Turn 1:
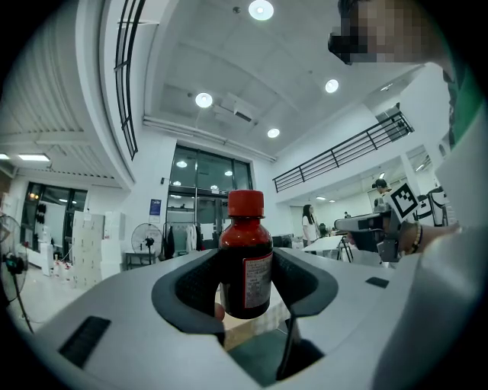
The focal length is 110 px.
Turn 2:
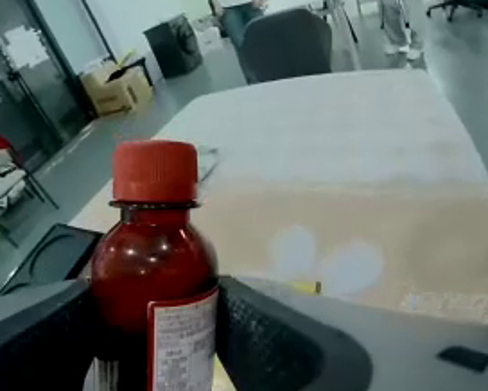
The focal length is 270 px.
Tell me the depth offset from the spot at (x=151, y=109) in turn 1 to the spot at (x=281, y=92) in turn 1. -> ~0.90 meters
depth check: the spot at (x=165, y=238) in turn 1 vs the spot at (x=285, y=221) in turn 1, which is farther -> the spot at (x=285, y=221) in turn 1
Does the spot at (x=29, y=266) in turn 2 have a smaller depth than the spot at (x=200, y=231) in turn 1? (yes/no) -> yes
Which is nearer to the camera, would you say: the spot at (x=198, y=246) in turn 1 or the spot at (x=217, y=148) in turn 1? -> the spot at (x=198, y=246) in turn 1
